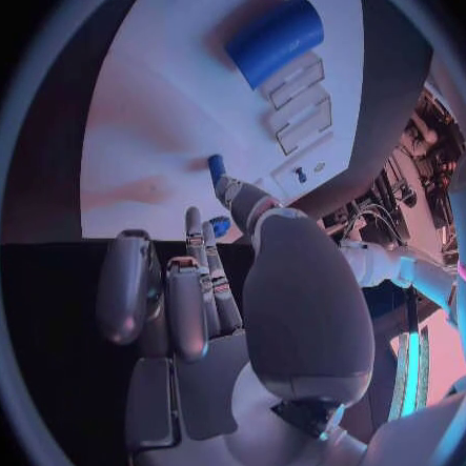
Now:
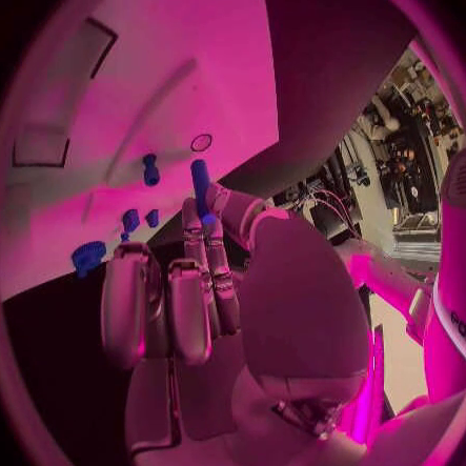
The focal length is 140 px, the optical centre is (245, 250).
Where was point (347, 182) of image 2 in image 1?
[394, 201]
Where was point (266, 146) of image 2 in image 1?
[341, 171]
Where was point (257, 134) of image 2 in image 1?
[339, 164]
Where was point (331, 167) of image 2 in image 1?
[379, 187]
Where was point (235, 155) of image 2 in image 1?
[326, 175]
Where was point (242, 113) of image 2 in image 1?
[337, 153]
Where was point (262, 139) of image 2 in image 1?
[340, 167]
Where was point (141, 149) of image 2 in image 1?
[299, 163]
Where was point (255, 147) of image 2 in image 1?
[335, 171]
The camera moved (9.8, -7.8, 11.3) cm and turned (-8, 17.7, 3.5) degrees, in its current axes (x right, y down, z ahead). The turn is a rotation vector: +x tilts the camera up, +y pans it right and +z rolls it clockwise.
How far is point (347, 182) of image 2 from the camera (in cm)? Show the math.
Match in image 1: (394, 201)
Lens distortion: too large to triangulate
Depth by eye ~ 46.0 cm
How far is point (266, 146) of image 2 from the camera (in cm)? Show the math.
Match in image 1: (341, 171)
Lens distortion: too large to triangulate
Depth by eye ~ 19.5 cm
